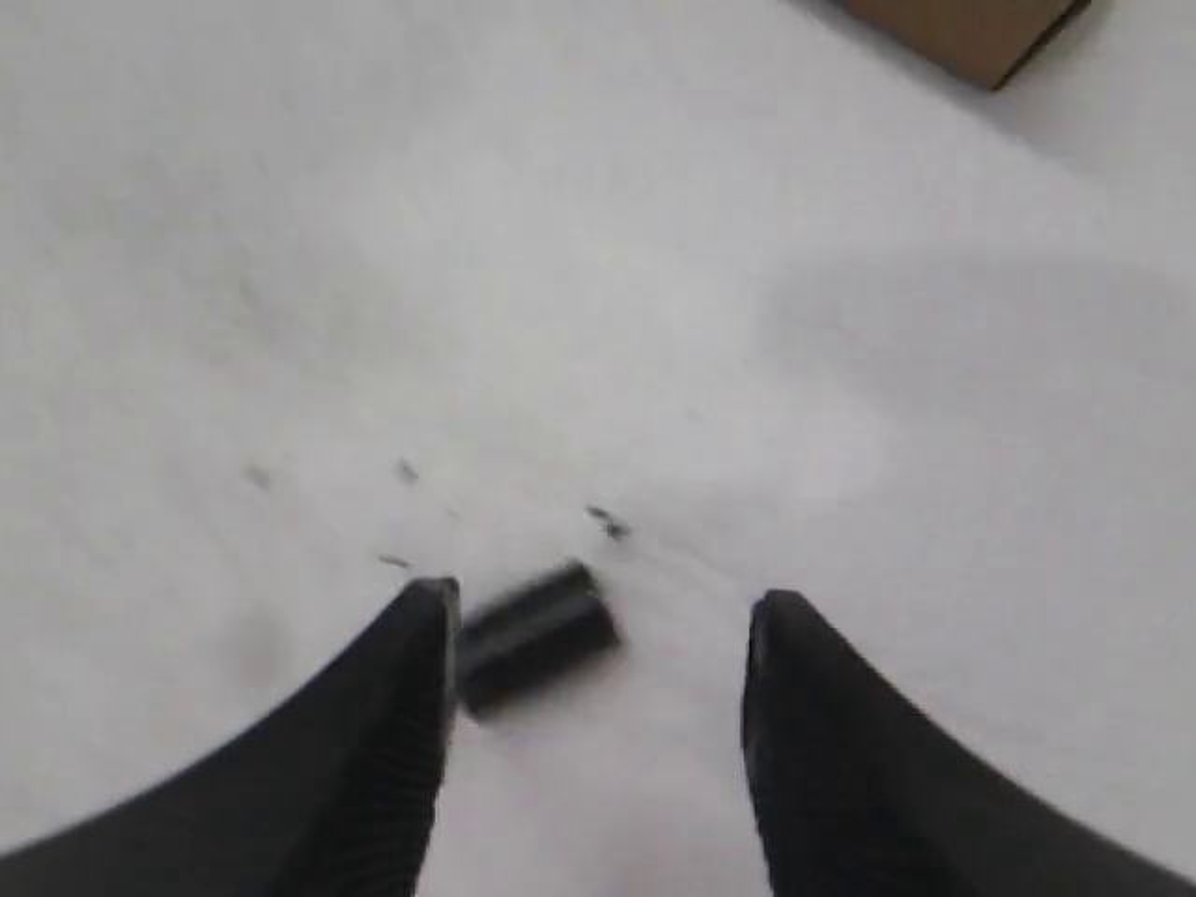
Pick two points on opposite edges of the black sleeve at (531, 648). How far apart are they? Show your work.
Physical span ≈ 2.0 cm
Endpoints: (504, 594), (549, 684)
Span in the image = √((549 - 504)² + (684 - 594)²) = 101 px
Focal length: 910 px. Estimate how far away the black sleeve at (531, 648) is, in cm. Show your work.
Depth = focal length × physical span / span in the image = 910 × 2.0 / 101 = 18.0 cm
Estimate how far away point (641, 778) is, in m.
0.184
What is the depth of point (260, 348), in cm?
19.4
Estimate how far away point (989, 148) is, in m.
0.208
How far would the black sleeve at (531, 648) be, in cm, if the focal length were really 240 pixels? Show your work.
Depth = focal length × physical span / span in the image = 240 × 2.0 / 101 = 4.8 cm
